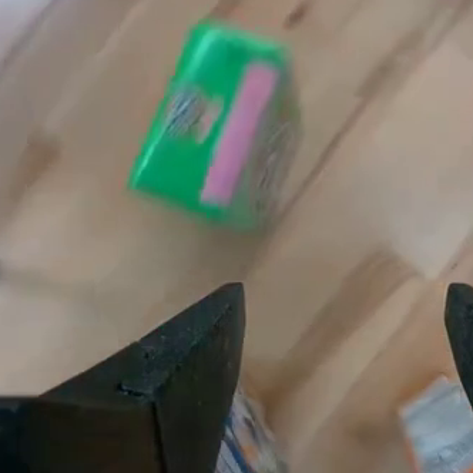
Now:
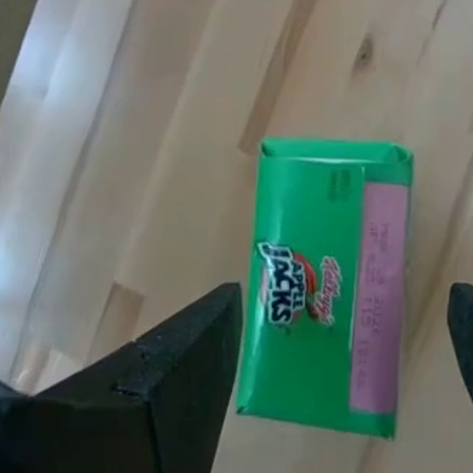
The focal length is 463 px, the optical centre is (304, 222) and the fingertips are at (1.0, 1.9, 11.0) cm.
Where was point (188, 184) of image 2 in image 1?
[126, 72]
